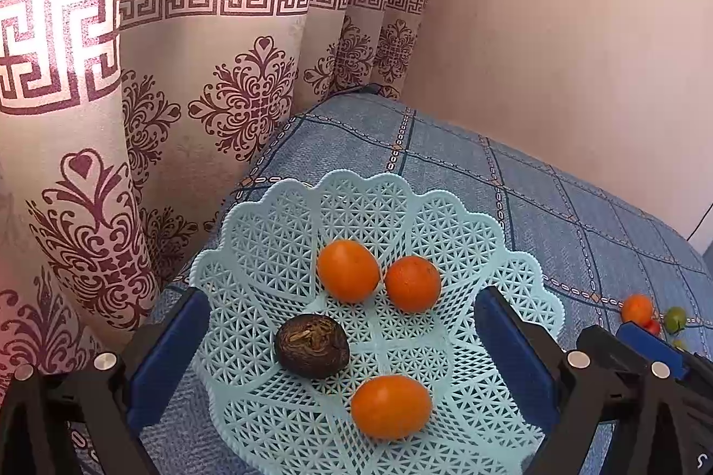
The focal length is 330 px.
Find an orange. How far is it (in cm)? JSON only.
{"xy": [347, 269], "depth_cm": 19.9}
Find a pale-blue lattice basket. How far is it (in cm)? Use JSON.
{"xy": [286, 424], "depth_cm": 13.3}
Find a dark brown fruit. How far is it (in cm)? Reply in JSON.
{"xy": [310, 345], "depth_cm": 15.9}
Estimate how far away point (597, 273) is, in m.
0.282
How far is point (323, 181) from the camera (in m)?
0.227
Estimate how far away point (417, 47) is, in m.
1.002
